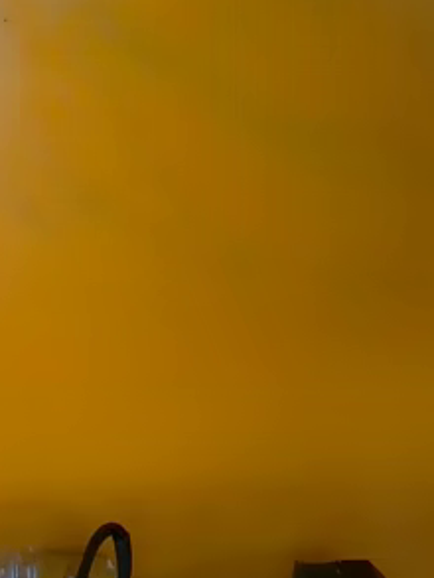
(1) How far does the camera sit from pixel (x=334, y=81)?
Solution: 8.8 cm
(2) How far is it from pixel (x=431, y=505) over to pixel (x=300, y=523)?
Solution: 1.8 cm
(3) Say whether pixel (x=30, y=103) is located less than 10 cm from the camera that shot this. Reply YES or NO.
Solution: YES
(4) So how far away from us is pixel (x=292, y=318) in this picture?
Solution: 9.6 cm
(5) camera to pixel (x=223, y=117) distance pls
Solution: 8.6 cm
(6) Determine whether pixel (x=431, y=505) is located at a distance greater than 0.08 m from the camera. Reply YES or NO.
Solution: YES
